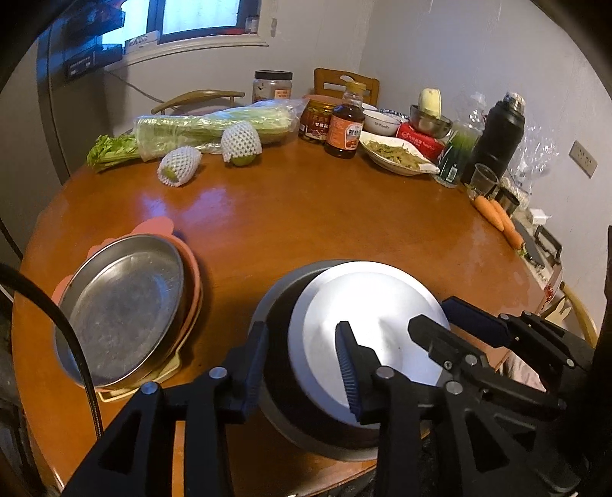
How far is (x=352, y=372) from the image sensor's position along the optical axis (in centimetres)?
8.3

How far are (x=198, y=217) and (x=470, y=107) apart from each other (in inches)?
20.63

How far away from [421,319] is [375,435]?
7.5 cm

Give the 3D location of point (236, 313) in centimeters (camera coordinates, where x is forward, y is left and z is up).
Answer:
(19.1, 5.7, -3.9)

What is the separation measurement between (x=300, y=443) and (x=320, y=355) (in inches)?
2.21

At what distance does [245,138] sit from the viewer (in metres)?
0.297

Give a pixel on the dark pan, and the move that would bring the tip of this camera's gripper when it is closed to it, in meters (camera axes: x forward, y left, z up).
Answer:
(275, 306), offset (0.022, 0.018, 0.009)

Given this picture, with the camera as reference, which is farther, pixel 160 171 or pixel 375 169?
pixel 375 169

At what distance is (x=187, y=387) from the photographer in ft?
0.233

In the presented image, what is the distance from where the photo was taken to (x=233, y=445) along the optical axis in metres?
0.124

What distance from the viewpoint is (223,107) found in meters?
1.040

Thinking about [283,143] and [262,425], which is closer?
[262,425]

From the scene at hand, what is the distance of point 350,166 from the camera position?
39.2 cm

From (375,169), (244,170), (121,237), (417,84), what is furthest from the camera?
(417,84)

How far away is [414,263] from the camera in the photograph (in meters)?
0.260

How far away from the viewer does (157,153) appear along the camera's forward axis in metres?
0.316

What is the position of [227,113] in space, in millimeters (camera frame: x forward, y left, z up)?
(328, 132, 266)

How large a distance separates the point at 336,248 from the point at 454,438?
0.223 meters
